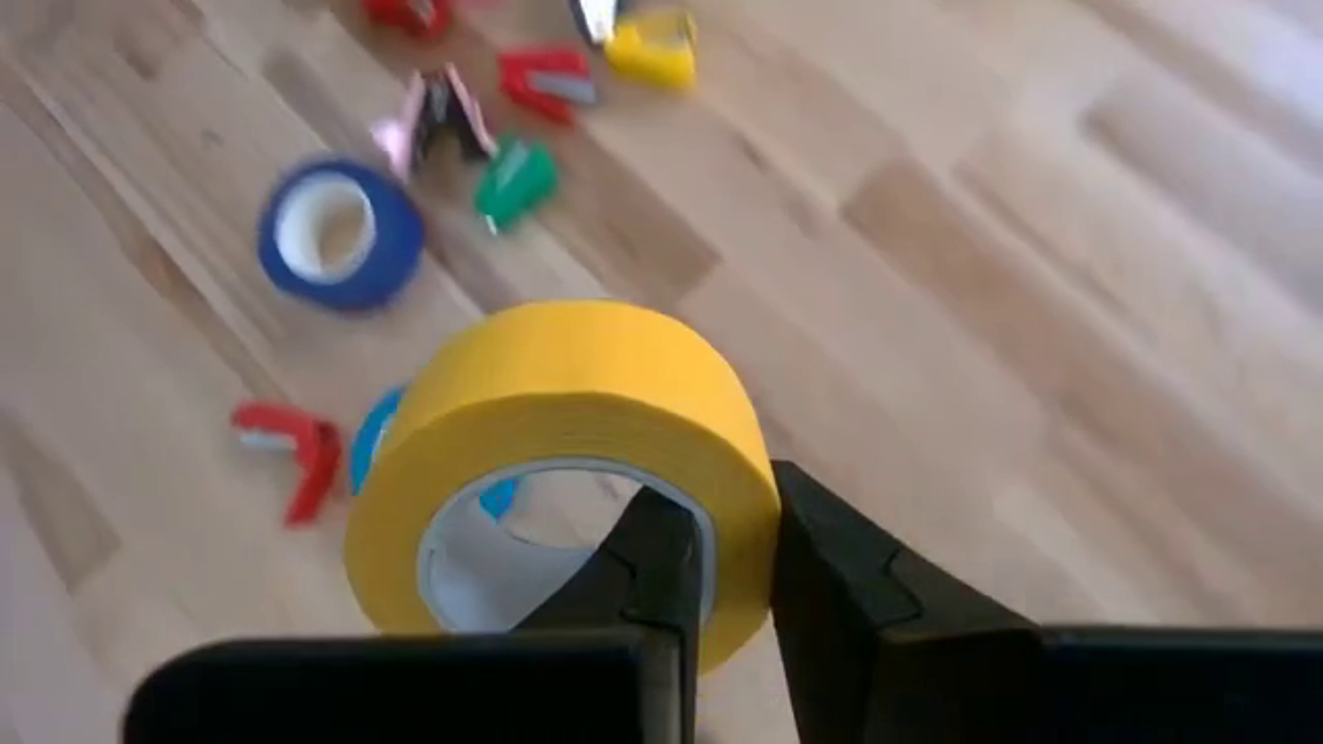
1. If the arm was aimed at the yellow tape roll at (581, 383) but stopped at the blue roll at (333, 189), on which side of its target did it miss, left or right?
left
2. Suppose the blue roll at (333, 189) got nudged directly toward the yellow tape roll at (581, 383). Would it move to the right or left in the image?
right
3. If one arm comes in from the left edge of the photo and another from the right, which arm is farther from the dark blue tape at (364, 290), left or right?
right
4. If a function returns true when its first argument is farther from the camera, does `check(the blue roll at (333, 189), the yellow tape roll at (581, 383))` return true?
yes
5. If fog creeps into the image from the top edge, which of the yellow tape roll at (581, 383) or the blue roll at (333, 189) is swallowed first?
the blue roll
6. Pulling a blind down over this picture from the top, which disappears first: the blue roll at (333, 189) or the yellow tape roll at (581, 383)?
the blue roll
